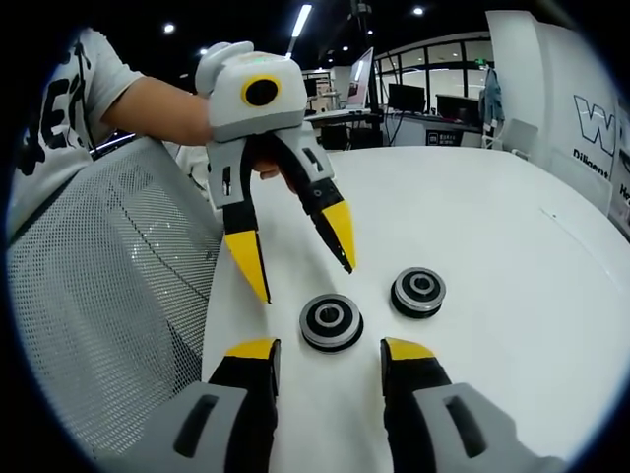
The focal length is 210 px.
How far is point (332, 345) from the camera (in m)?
0.121
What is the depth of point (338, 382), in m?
0.111
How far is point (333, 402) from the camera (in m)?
0.100
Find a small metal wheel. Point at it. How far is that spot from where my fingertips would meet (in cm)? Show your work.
Where the fingertips would meet: pixel (330, 337), depth ≈ 12.5 cm
Small metal wheel: pixel (331, 320), depth ≈ 13.2 cm
Forward = object depth - fingertip depth = 13.2 - 12.5 = 0.7 cm
Right of the fingertips ≈ 0.1 cm
Down from the fingertips ≈ -0.9 cm
Distance = √(forward² + right² + down²) = √(0.7² + 0.1² + (-0.9)²) = 1.1 cm
